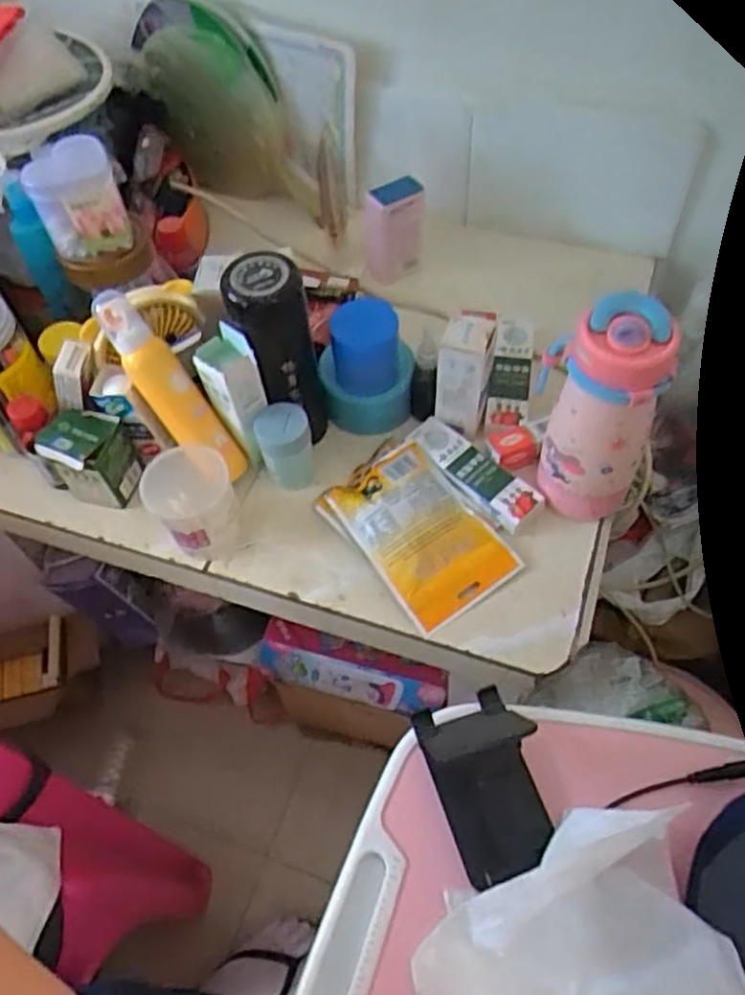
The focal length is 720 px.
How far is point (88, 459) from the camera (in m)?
0.656
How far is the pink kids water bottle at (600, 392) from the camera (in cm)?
59.9
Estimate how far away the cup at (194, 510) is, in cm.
65.9
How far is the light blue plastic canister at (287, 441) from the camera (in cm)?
68.2
